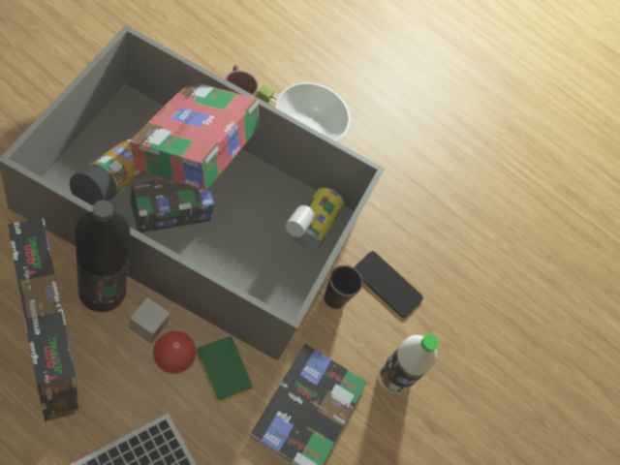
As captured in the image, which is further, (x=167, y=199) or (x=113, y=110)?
(x=113, y=110)

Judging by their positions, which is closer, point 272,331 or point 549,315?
point 272,331

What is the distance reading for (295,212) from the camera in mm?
1533

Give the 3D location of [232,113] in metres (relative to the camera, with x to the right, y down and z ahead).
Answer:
(-0.148, -0.228, 1.492)

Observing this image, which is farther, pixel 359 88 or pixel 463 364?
pixel 359 88

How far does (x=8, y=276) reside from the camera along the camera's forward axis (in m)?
1.437

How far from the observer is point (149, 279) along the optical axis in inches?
57.40

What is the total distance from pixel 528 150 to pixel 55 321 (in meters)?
1.202

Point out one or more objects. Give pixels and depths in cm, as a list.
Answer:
- box [196,135]: 144.5 cm
- bottle [102,258]: 125.4 cm

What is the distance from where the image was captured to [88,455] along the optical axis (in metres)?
1.308

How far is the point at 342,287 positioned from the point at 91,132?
61.6 centimetres

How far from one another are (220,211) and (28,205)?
1.229ft

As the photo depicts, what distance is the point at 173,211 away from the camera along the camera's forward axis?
150.4 centimetres

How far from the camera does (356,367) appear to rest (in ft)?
4.965

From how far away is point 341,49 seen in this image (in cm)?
190.8

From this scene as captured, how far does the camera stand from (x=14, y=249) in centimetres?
125.2

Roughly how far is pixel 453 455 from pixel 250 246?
0.570m

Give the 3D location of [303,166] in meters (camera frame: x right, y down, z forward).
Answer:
(-0.013, -0.140, 1.642)
